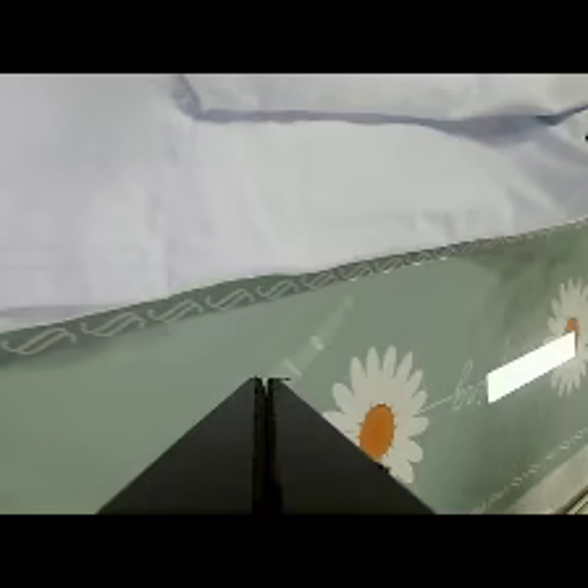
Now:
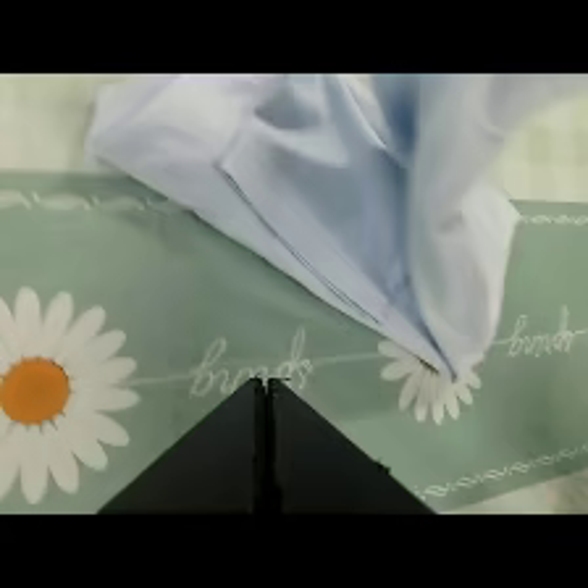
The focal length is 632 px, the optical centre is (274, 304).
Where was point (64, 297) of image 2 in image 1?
out of view
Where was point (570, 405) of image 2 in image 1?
[503, 445]
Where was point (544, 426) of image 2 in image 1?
[479, 476]
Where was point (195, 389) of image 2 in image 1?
out of view
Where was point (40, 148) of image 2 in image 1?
out of view
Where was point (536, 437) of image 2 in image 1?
[471, 490]
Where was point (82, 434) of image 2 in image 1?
out of view
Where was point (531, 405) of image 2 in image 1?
[469, 459]
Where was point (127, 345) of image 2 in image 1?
out of view
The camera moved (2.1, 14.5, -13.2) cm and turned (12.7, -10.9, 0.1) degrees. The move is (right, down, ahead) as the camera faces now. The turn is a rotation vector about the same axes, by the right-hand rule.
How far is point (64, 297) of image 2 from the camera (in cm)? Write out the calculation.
Match in image 1: out of view, so can't triangulate
Estimated depth ≈ 37.0 cm
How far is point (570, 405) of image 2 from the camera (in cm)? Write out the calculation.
Match in image 1: (503, 445)
Lens distortion: small
With the camera's turn undone = (503, 445) rotated by (-12.7, 10.9, -0.1) degrees = (679, 626)
Shift in y = 626 − 405 = 221 px
Pixels from centre = 626 − 304 = 322 px
Depth = (focal length × move down − pixels from centre × move ahead) / shift = (632 × 14.5 − 322 × (-13.2)) / 221 = (9164 − (-4250.4)) / 221 = 13414.4 / 221 = 60.7 cm
